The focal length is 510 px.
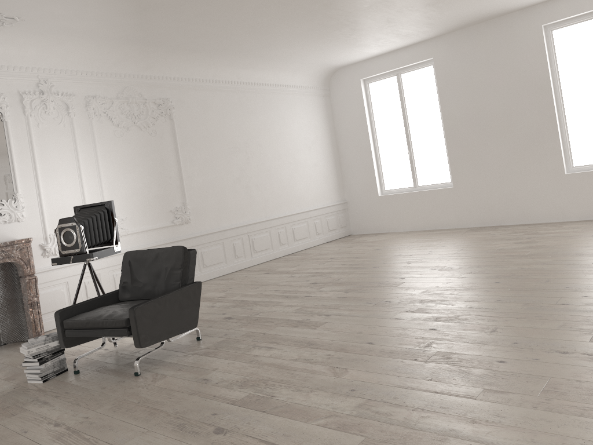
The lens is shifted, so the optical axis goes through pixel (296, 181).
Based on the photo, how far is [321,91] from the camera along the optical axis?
11.7m

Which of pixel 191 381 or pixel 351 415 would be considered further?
pixel 191 381

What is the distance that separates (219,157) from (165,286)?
14.6 ft

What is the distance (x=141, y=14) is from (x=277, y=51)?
10.7 ft

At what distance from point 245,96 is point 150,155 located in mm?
2509

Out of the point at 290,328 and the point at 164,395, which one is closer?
the point at 164,395

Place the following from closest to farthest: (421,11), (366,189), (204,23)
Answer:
(204,23) → (421,11) → (366,189)

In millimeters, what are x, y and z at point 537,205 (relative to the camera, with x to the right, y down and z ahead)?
(4350, 431, 9254)

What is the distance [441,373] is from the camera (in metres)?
3.40

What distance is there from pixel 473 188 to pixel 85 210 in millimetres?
7197

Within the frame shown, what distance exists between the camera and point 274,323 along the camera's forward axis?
17.4 feet

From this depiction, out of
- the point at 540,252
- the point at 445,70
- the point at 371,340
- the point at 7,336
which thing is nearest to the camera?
the point at 371,340

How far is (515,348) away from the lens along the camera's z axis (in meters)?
3.63

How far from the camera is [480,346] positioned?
3774 mm

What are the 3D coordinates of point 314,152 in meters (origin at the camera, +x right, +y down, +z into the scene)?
(0.39, -0.65, 11.26)

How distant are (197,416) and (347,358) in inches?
48.3

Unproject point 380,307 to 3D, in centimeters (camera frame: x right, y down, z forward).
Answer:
(86, 129, 527)

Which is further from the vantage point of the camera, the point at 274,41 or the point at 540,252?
the point at 274,41

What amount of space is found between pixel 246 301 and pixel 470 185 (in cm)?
552

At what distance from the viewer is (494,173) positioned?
9688 mm

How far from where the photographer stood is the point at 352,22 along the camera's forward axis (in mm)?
8305

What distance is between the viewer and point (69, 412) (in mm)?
3744

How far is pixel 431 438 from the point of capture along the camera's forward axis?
2.62 meters
